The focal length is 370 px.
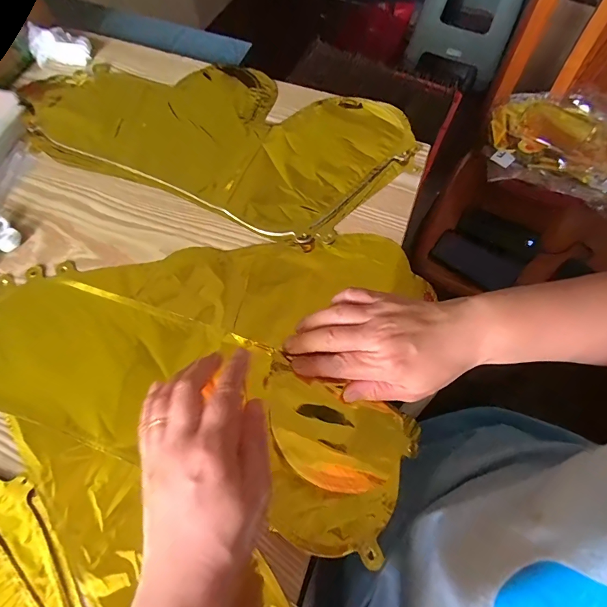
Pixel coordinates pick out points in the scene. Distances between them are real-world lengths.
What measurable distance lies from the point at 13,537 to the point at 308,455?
8.79 inches

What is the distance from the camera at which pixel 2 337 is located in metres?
0.337

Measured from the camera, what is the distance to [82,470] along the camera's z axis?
0.960 ft

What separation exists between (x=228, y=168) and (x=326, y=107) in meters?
0.143

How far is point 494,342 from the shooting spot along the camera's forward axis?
0.288 metres

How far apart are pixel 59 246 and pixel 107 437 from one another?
0.656 feet

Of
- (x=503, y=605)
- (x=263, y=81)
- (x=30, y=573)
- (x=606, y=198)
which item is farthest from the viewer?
(x=606, y=198)

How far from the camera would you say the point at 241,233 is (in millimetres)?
381

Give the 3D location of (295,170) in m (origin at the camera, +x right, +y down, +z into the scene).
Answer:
(-0.008, -0.145, 0.410)

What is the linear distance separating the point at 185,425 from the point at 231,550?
0.075 meters

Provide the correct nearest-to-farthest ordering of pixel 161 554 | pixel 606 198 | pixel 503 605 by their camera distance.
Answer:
pixel 503 605
pixel 161 554
pixel 606 198

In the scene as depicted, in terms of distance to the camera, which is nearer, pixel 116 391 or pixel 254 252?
pixel 116 391

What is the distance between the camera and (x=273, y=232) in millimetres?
378

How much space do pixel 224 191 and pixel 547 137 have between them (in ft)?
2.323

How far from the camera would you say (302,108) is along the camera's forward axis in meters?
0.448

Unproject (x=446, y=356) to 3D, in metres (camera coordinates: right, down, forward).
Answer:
(0.109, 0.041, 0.285)

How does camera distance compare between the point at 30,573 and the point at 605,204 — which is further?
the point at 605,204

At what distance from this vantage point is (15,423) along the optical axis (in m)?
0.306

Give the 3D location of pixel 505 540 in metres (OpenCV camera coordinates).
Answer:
(0.118, 0.138, 0.217)

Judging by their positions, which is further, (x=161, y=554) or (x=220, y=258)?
(x=220, y=258)

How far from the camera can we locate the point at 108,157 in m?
0.418

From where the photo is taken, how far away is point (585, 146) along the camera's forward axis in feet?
2.442

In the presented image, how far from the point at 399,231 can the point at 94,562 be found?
0.377 metres
